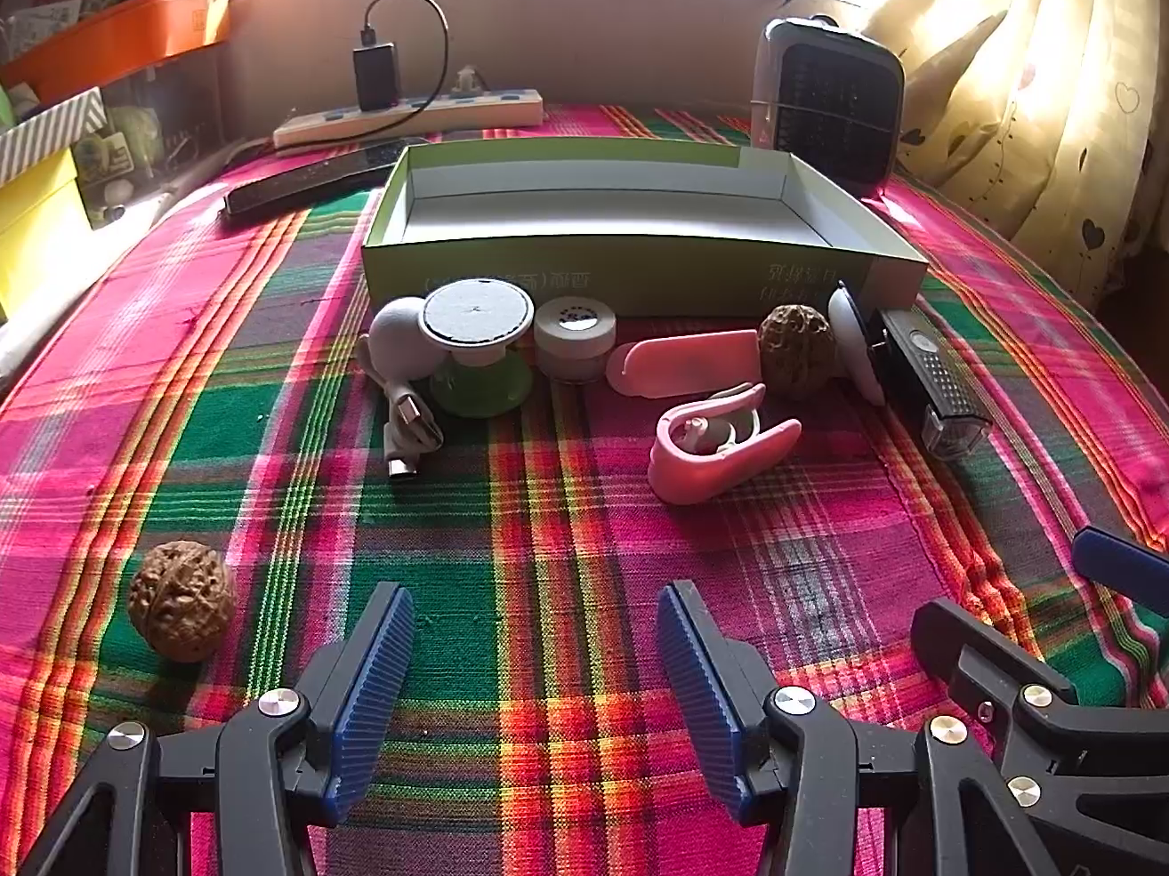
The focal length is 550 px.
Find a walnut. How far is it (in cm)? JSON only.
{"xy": [797, 346], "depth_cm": 16.0}
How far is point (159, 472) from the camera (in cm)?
15.7
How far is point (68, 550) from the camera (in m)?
0.13
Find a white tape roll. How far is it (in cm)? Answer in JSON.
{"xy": [575, 337], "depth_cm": 16.8}
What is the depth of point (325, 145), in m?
0.43
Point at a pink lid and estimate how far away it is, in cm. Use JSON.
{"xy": [681, 364], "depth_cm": 15.9}
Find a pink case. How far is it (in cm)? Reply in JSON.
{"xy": [713, 448], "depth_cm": 14.6}
